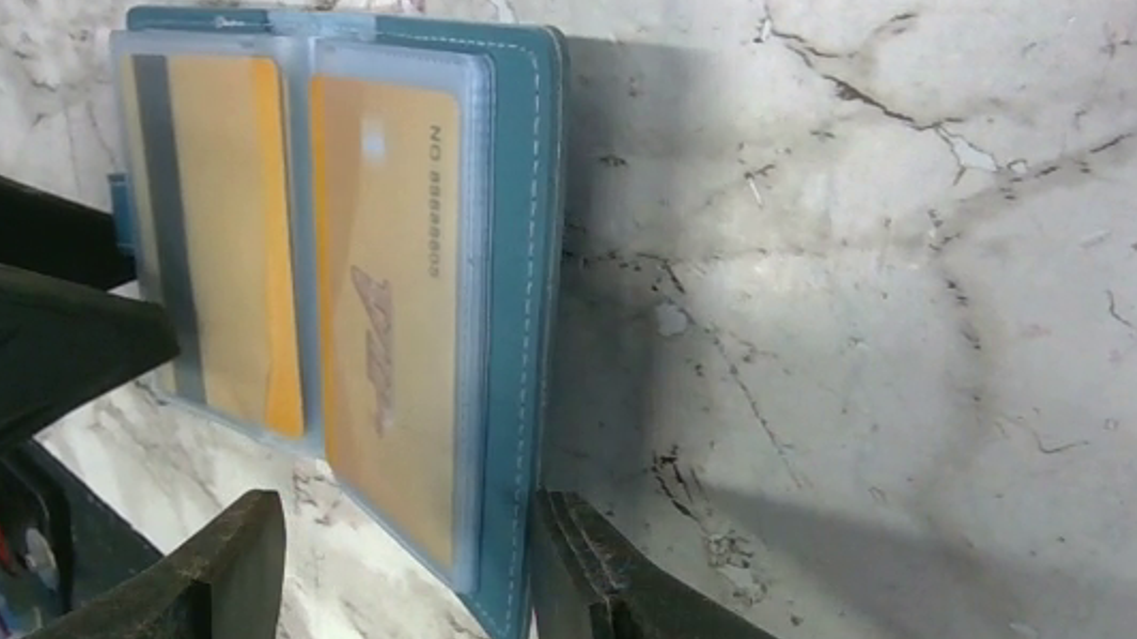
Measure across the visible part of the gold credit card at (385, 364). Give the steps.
Physical size ≈ 8.1 cm
Opposite edges: (385, 84), (385, 518)
Apparent size = 518 - 84 = 434 px
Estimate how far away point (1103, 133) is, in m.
0.10
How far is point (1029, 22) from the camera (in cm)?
10.5
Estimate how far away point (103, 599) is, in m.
0.10
